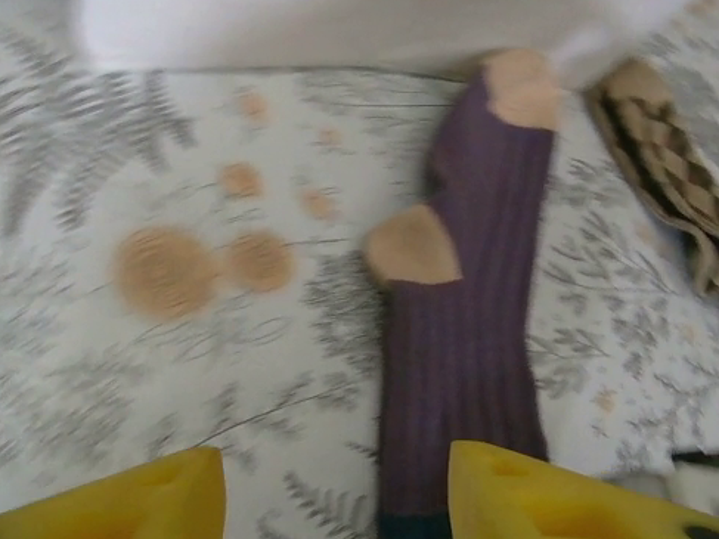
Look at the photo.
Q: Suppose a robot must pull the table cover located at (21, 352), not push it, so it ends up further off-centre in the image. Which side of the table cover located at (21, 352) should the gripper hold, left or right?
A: Left
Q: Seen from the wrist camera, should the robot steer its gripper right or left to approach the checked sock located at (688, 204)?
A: Right
